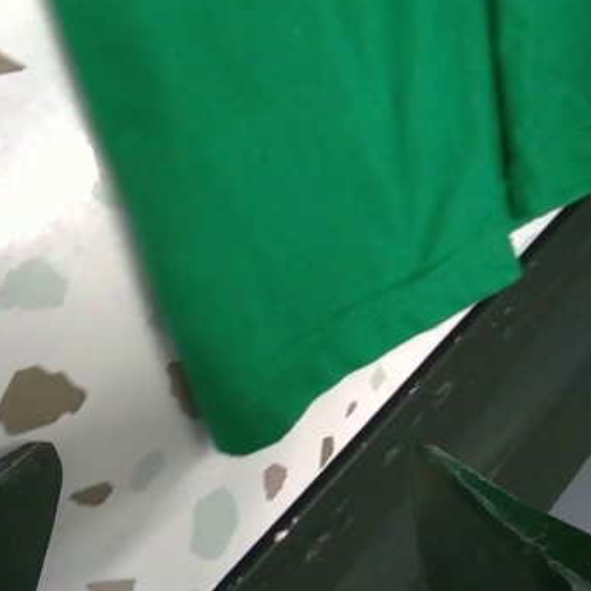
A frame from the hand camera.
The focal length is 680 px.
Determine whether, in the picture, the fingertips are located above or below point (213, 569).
above
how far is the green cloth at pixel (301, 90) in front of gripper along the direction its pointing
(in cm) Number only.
7.7
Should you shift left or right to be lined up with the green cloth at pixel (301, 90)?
right
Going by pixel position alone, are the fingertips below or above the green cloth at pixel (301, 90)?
below
